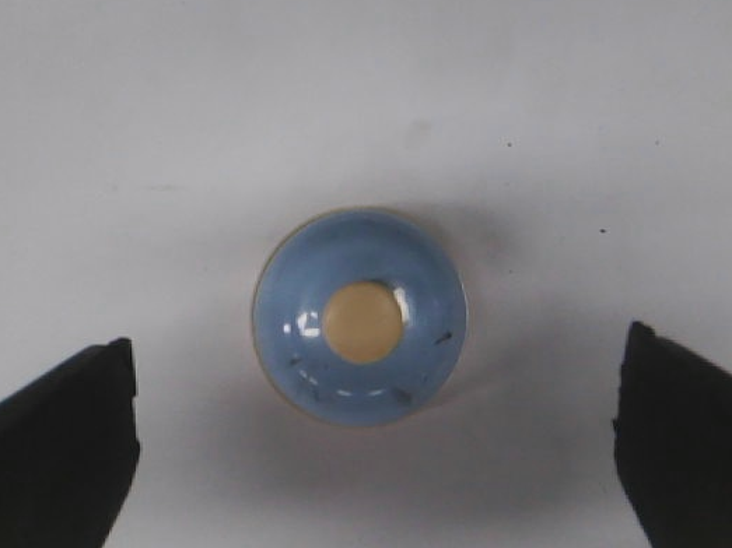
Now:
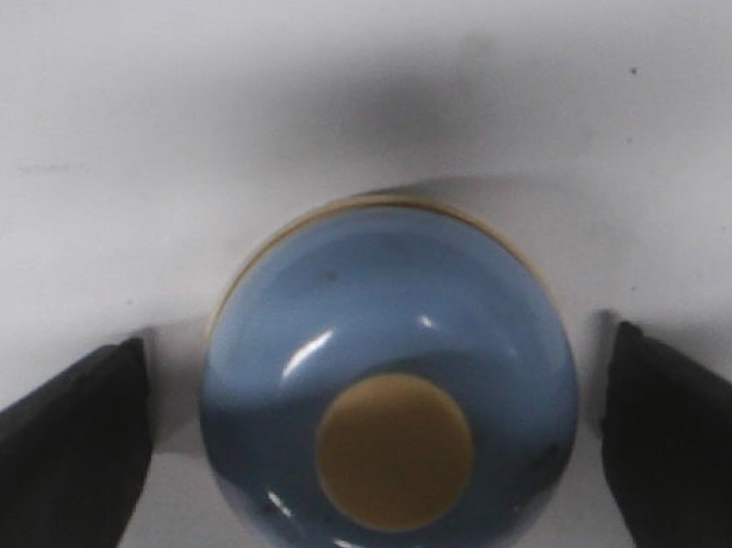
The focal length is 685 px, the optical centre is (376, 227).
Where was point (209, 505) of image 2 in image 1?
[247, 396]
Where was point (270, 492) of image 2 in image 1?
[294, 352]
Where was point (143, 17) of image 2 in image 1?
[227, 102]
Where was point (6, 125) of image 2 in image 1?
[141, 159]
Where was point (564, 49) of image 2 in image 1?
[470, 130]
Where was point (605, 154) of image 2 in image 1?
[494, 191]
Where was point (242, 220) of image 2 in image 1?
[277, 221]
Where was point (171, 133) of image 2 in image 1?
[238, 168]
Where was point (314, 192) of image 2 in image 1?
[321, 206]
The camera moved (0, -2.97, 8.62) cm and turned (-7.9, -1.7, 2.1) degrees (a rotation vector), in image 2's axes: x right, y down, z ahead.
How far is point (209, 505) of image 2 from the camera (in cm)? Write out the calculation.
Match in image 1: (247, 396)
Lens distortion: small
Corrected for the turn = (247, 396) rotated by (7.9, 1.7, -2.1) degrees = (275, 302)
Parallax in y = 302 - 505 = -203 px
Pixels from centre = 302 - 227 = 75 px
Depth = (focal length * move down - pixels from centre * move ahead) / parallax = (685 * (-2.97) - 75 * 8.62) / (-203) = (-2034.45 - 646.5) / (-203) = -2680.95 / (-203) = 13.2 cm
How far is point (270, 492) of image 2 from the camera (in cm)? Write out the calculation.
Match in image 1: (294, 352)
Lens distortion: small
Corrected for the turn = (294, 352) rotated by (7.9, 1.7, -2.1) degrees = (319, 258)
Parallax in y = 258 - 492 = -234 px
Pixels from centre = 258 - 227 = 31 px
Depth = (focal length * move down - pixels from centre * move ahead) / parallax = (685 * (-2.97) - 31 * 8.62) / (-234) = (-2034.45 - 267.22) / (-234) = -2301.67 / (-234) = 9.8 cm
